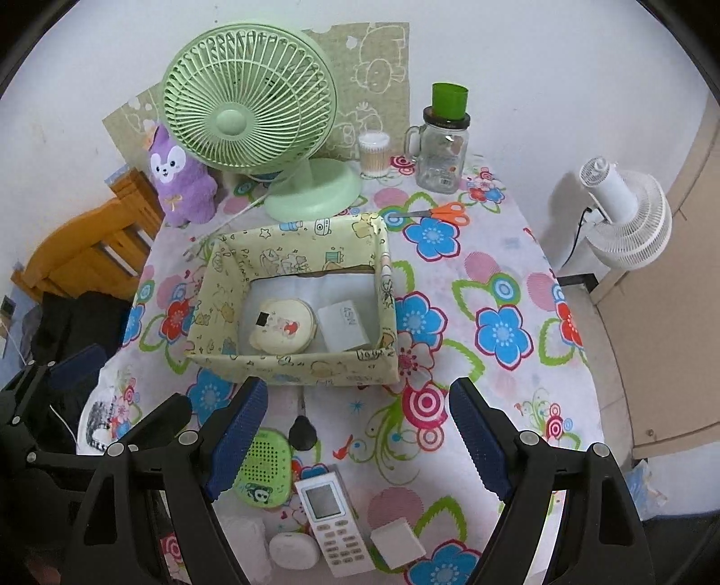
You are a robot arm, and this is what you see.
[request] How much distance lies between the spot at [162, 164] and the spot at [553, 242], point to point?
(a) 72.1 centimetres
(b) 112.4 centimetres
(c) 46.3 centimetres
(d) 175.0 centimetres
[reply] (b)
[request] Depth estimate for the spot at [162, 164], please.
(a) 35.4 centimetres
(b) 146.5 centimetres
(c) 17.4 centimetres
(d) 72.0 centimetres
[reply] (a)
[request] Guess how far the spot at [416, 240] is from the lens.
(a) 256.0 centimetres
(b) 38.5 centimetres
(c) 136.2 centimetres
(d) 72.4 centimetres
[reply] (b)
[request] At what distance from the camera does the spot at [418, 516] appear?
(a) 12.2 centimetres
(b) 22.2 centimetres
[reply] (b)
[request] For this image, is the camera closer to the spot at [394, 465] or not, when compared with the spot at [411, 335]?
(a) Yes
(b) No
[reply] (a)
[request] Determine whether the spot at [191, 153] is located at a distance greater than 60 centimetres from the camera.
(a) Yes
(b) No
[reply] (b)
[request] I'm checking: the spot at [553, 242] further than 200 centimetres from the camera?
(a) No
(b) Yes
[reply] (a)
